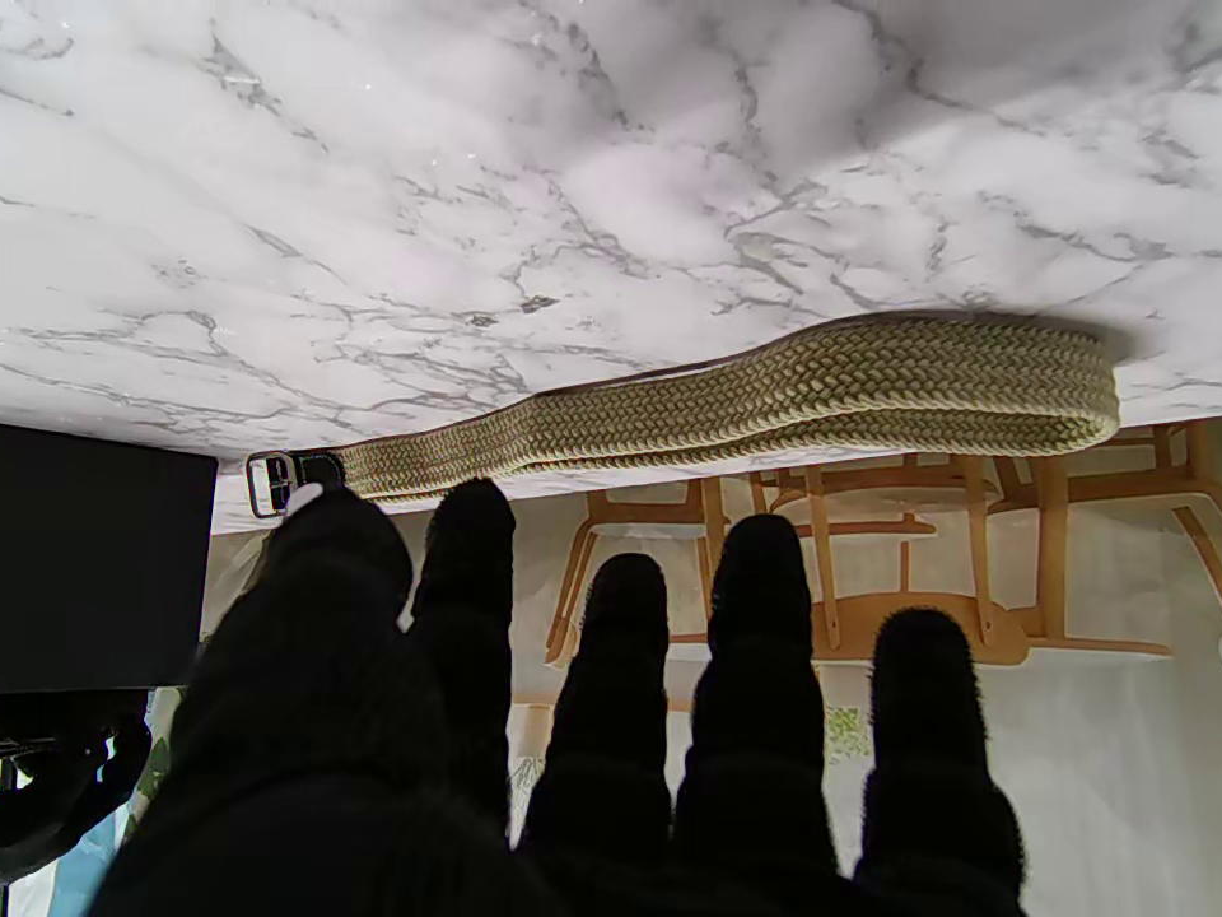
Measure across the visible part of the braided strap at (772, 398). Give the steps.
Real span ~ 27.2 cm
Edge pixels: (467, 419), (1112, 375)
Span in the image = sqrt((1112 - 467)**2 + (419 - 375)**2) = 646 px
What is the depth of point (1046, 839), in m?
0.503
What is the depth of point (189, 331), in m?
0.259
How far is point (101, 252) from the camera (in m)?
0.204
